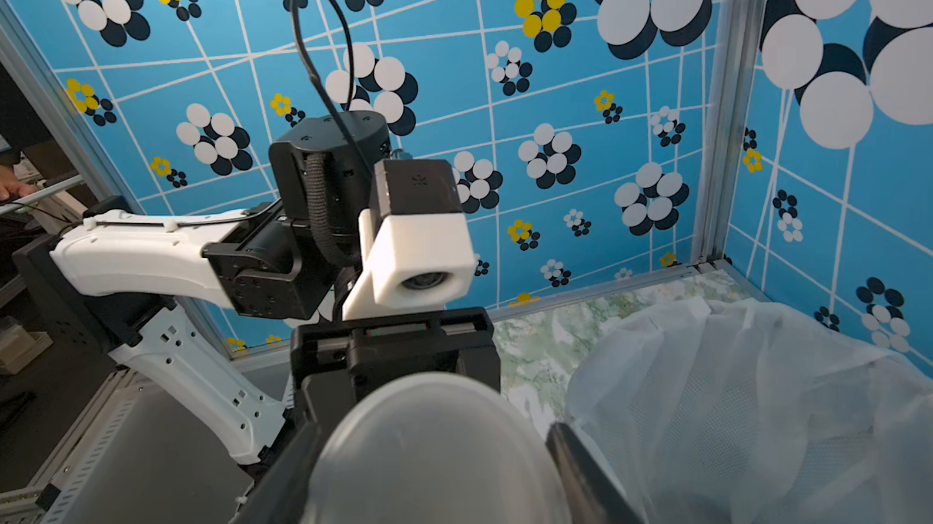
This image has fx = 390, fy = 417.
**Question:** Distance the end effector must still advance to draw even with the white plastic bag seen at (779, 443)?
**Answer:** 0.165 meters

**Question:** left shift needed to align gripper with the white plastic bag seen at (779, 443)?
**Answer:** No

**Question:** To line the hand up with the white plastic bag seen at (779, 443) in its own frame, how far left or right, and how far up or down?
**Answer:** Right by 0.306 meters / down by 0.226 meters

